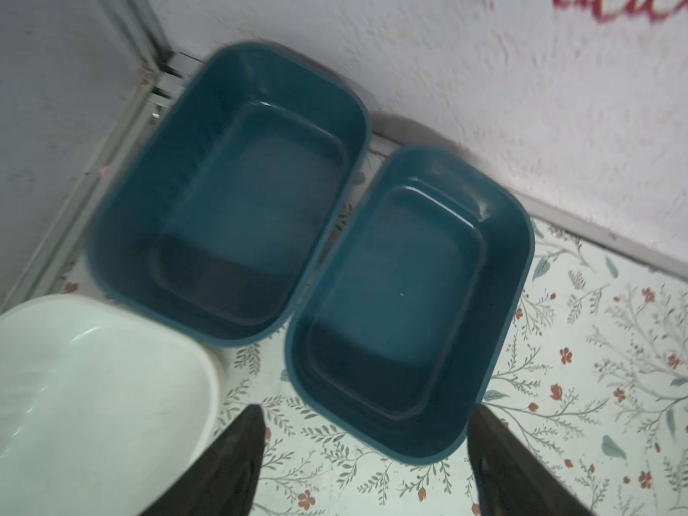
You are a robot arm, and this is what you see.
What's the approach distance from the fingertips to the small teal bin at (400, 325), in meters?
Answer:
In the pointing direction, the distance still to close between the jaws and the small teal bin at (400, 325) is 0.180m.
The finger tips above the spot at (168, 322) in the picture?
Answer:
No.
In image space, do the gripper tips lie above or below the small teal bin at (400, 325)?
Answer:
The gripper tips appear below the small teal bin at (400, 325) in the image.
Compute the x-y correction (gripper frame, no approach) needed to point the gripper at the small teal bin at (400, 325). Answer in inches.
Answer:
The alignment correction needed for the small teal bin at (400, 325) in the gripper's frame is 1.2in to the right and 4.4in down.
